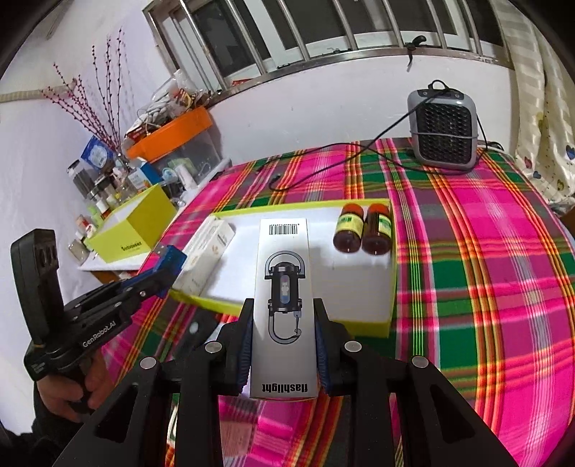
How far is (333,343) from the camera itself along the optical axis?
81 millimetres

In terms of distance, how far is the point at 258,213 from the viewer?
317 millimetres

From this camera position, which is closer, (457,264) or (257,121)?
(457,264)

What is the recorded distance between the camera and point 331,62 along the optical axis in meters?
0.447

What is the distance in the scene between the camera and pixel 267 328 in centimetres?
9.9

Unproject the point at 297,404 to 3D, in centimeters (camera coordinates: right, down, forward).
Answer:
(1.0, 13.0, 14.9)

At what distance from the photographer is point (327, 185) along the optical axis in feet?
1.173

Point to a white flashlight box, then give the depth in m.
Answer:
(283, 287), 0.111 m

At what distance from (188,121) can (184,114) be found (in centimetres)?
2.7

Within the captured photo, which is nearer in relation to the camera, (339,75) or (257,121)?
(339,75)

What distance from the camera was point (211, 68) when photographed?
577 millimetres

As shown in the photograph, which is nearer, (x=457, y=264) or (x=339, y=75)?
(x=457, y=264)

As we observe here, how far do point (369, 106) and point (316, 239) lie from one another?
1.652 feet

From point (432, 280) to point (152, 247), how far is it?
1.693 feet

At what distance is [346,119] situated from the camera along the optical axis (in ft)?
1.832

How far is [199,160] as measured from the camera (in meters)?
0.628

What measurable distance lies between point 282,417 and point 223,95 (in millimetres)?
798

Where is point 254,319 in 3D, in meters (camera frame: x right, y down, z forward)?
(-0.015, 0.035, 0.102)

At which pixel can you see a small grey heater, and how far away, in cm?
(444, 128), 23.8 cm
